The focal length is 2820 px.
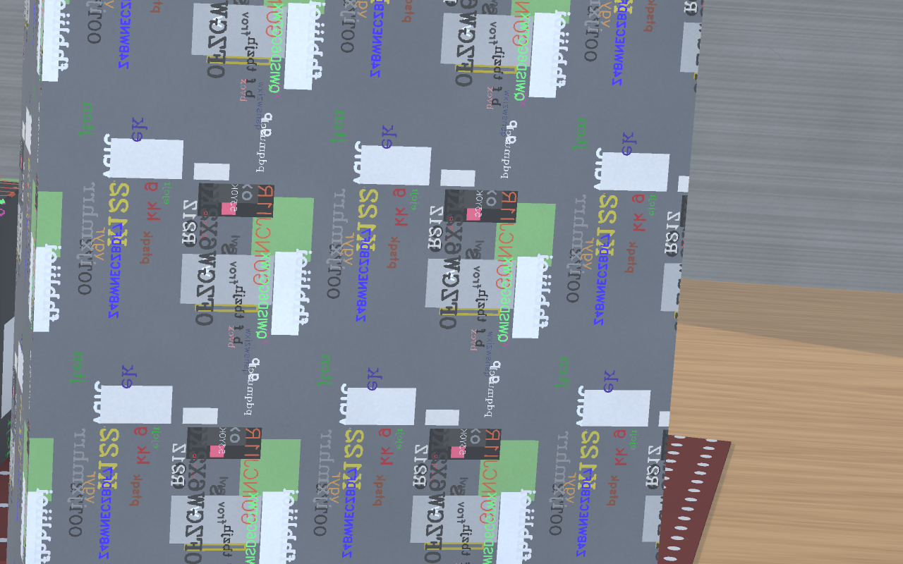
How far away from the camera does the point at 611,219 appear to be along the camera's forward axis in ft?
2.254

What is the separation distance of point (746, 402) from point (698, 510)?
157 millimetres

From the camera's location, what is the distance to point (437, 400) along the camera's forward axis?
27.06 inches

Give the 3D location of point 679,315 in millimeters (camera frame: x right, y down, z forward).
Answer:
(98, 14, 1219)

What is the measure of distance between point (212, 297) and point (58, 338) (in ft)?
0.123

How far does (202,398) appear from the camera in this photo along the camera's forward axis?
675mm

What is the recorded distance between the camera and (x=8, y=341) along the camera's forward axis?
916 mm

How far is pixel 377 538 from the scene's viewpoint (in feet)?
2.269

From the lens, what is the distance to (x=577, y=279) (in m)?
0.688

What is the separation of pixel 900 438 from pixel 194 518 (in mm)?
420

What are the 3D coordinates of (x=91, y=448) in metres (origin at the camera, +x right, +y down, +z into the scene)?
(-0.086, 0.040, 0.671)

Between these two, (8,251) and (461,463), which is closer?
(461,463)

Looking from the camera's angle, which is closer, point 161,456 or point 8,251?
point 161,456

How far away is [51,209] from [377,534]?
0.374ft

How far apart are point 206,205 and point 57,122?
0.040 metres

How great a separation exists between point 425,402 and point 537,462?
0.108ft

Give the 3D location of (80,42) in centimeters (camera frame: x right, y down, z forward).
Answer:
(-8.6, -5.5, 65.0)

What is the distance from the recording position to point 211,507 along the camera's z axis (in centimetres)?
68.1

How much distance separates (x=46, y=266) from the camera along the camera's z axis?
2.164ft

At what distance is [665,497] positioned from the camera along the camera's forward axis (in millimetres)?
935
